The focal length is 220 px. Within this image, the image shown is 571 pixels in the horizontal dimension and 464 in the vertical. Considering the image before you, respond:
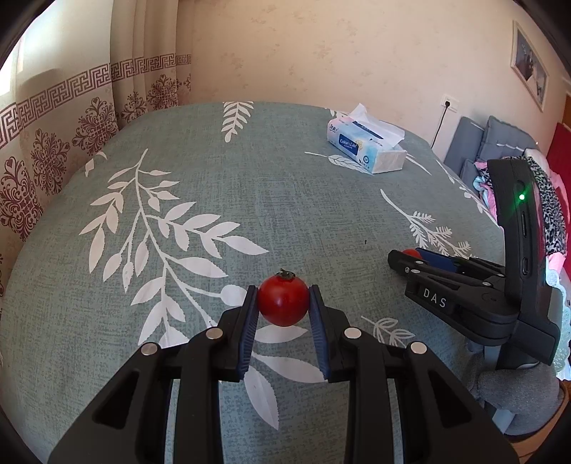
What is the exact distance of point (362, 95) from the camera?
0.928 m

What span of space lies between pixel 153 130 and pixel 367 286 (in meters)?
0.430

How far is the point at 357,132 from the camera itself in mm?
321

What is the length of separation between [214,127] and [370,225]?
313mm

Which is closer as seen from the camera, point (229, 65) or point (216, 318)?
point (216, 318)

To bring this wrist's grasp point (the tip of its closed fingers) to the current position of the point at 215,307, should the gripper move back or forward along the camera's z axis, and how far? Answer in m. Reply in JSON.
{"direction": "forward", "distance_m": 0.023}

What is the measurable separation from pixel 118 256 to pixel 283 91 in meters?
1.033

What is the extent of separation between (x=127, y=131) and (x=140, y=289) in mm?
367

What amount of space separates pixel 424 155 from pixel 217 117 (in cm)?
47.4

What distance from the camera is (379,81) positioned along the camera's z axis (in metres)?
0.867

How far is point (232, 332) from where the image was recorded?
8.0cm

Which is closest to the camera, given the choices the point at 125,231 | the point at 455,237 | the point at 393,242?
the point at 125,231

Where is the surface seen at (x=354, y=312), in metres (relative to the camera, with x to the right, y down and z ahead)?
(0.058, 0.063, 0.164)

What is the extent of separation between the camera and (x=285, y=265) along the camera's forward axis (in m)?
0.188

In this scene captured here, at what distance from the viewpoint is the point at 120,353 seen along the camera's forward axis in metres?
0.111

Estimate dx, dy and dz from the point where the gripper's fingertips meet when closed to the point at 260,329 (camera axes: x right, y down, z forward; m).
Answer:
(-0.016, 0.033, 0.017)

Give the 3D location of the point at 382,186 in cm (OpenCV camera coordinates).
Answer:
(14.6, -7.2, 29.3)

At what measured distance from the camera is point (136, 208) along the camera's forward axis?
20.3 centimetres

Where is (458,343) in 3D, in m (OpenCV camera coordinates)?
(0.170, 0.106, 0.143)

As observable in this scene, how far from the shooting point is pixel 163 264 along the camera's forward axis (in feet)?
0.557

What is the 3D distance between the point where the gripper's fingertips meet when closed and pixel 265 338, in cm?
4.2

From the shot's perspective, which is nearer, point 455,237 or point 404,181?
point 455,237

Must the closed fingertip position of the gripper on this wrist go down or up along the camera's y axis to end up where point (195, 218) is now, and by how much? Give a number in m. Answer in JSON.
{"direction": "up", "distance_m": 0.052}

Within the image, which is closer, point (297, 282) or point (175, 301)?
point (297, 282)

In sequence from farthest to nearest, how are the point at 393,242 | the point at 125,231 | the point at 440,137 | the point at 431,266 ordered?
the point at 440,137 > the point at 393,242 > the point at 125,231 > the point at 431,266

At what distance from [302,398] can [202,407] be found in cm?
10.2

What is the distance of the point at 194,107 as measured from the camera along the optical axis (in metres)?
0.387
